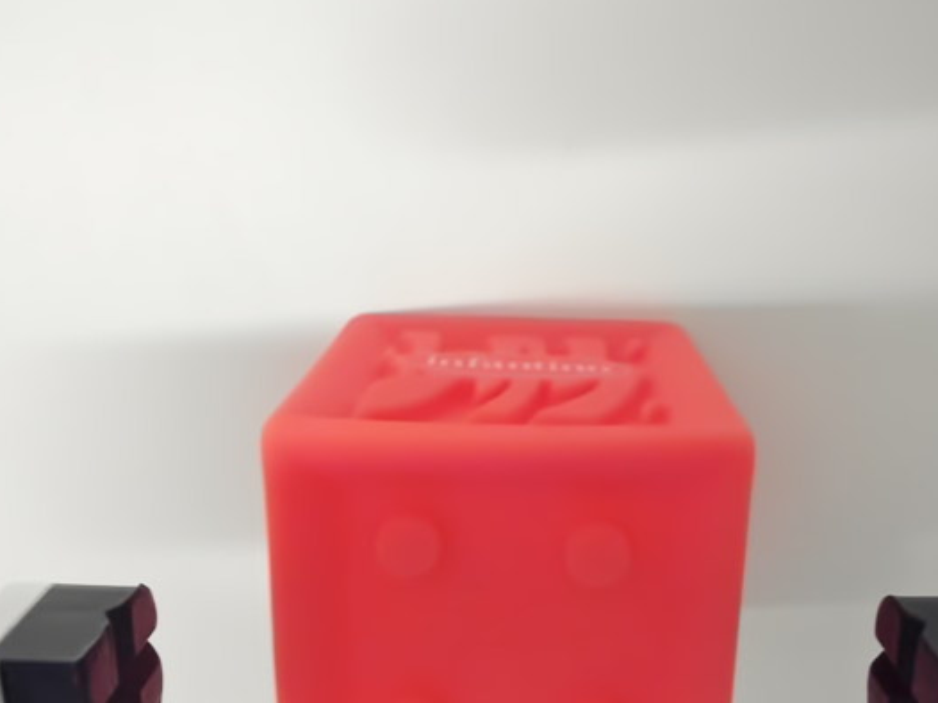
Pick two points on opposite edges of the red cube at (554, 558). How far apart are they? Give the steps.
Real size ≈ 5.3 cm
Opposite edges: (271, 558), (742, 558)
Size in the image = 742 - 271 = 471 px
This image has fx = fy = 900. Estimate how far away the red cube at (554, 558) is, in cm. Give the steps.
Depth = focal length * real size / size in the image = 900 * 5.3 / 471 = 10.1 cm
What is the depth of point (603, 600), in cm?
10.3
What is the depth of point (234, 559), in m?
0.157
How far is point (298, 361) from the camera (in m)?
0.146
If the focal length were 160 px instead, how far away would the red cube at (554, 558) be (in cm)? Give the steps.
Depth = focal length * real size / size in the image = 160 * 5.3 / 471 = 1.8 cm
